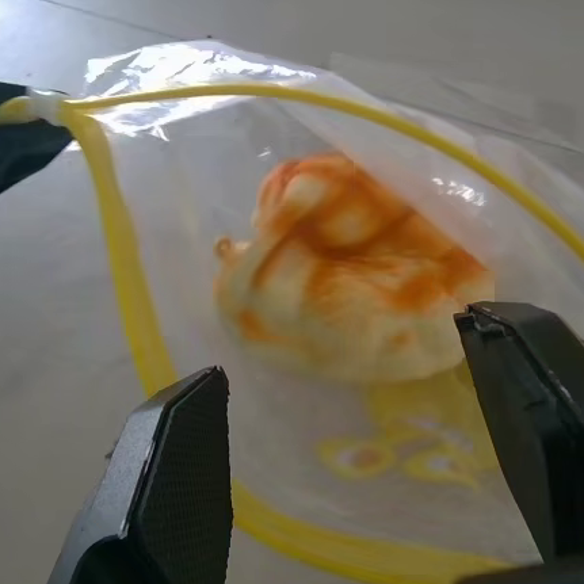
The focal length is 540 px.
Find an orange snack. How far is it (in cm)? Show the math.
Location: (346, 287)
Edges: (289, 366), (410, 207)
Size in pixels = √((410 − 289)² + (366 − 207)²) = 200 px
Real size ≈ 6.9 cm
Depth = focal length × real size / size in pixels = 540 × 6.9 / 200 = 18.6 cm
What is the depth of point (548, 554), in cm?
6.8
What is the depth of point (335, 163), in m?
0.178
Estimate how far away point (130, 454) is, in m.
0.071
